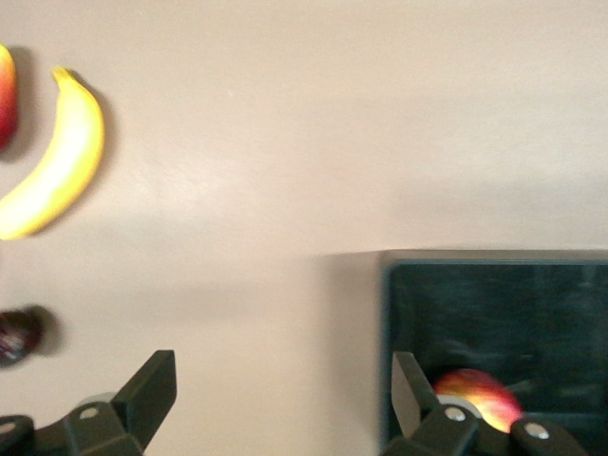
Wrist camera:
L/R of the banana near x=66, y=168 w.r.t. gripper	left
the banana near x=66, y=168 distance along gripper axis	0.20 meters
the banana near x=66, y=168 vertical offset from gripper line, tool frame	up 0.11 meters
